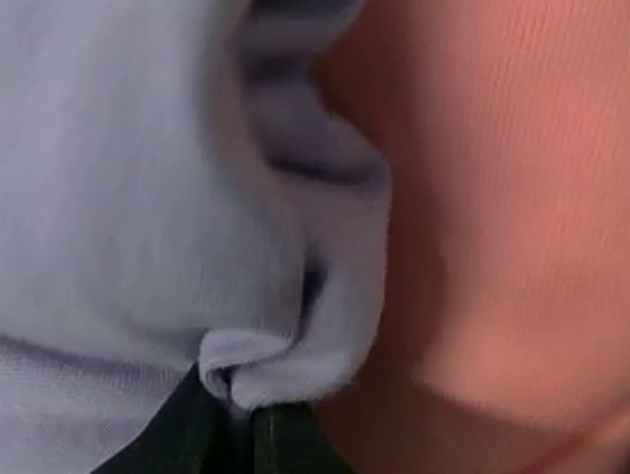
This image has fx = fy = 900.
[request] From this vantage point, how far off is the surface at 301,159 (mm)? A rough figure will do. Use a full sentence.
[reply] The depth of the surface at 301,159 is 109 mm.
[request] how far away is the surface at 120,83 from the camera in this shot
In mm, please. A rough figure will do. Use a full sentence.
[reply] The estimated depth of the surface at 120,83 from the camera is 105 mm.
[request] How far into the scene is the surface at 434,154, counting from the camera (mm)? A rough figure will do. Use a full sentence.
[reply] The surface at 434,154 appears at a camera distance of 113 mm.
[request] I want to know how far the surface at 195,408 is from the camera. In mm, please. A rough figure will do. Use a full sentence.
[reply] The surface at 195,408 appears at a camera distance of 115 mm.
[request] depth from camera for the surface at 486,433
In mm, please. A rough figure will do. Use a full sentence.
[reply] The picture puts the surface at 486,433 at a depth of 118 mm.
